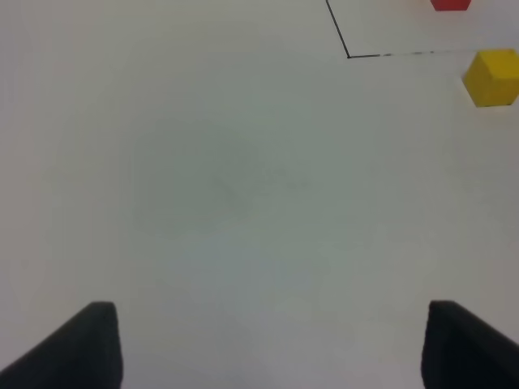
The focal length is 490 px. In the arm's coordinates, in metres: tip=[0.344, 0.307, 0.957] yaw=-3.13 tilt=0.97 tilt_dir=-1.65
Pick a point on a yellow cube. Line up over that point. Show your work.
Yellow cube: at (491, 80)
Going straight down, the gripper lands: below the picture
Error right in the picture ≈ 0.237 m
Error up in the picture ≈ 0.299 m
Picture right, in the arm's axes = (cos(yaw), sin(yaw)) = (cos(-3.13), sin(-3.13)) = (-1.000, -0.012)
Picture up, in the arm's axes = (-sin(yaw), cos(yaw)) = (0.012, -1.000)
Move = error right × picture right + error up × picture up = 0.237 × (-1.000, -0.012) + 0.299 × (0.012, -1.000) = (-0.233, -0.302) m
Target = tip + move = (0.344, 0.307) + (-0.233, -0.302) = (0.111, 0.005) m
Distance to move = √((-0.233)² + (-0.302)²) = 0.381 m
Lined up to begin with (within 0.02 m)? 0.381 ≥ 0.02, so no
